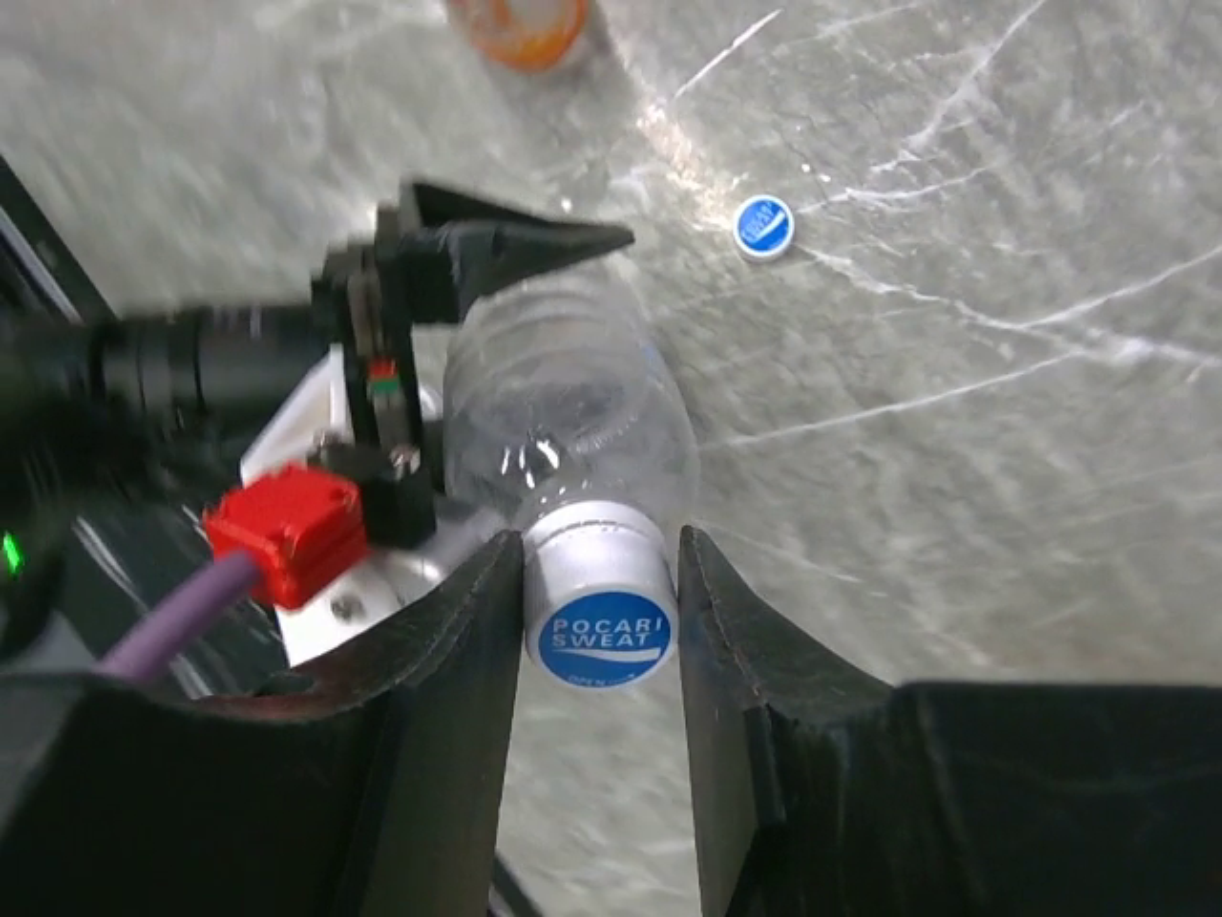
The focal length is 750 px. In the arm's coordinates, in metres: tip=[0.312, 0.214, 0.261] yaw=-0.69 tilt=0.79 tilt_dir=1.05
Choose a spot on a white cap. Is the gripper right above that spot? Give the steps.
White cap: pixel (596, 591)
Spot straight below the gripper: (598, 547)
Gap right in the picture ≈ 0.003 m
Gap up in the picture ≈ -0.004 m
Picture right, in the arm's axes = (cos(yaw), sin(yaw)) = (cos(-0.69), sin(-0.69)) = (0.771, -0.637)
Picture up, in the arm's axes = (-sin(yaw), cos(yaw)) = (0.637, 0.771)
Move = gap right * picture right + gap up * picture up = 0.003 * (0.771, -0.637) + (-0.004) * (0.637, 0.771) = (0.000, -0.005) m
Target = tip + move = (0.312, 0.214) + (0.000, -0.005) = (0.312, 0.209) m
Length of the move = sqrt(0.000^2 + (-0.005)^2) = 0.005 m
Lined up (within 0.02 m)? 0.005 < 0.02, so yes
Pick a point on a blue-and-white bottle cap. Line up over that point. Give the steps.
Blue-and-white bottle cap: pixel (766, 218)
Spot straight below the gripper: (598, 547)
Gap right in the picture ≈ 0.033 m
Gap up in the picture ≈ 0.110 m
Picture right, in the arm's axes = (cos(yaw), sin(yaw)) = (cos(-0.69), sin(-0.69)) = (0.771, -0.637)
Picture up, in the arm's axes = (-sin(yaw), cos(yaw)) = (0.637, 0.771)
Move = gap right * picture right + gap up * picture up = 0.033 * (0.771, -0.637) + 0.110 * (0.637, 0.771) = (0.096, 0.064) m
Target = tip + move = (0.312, 0.214) + (0.096, 0.064) = (0.408, 0.278) m
Length of the move = sqrt(0.096^2 + 0.064^2) = 0.115 m
Lined up before moving (within 0.02 m)? 0.115 >= 0.02, so no
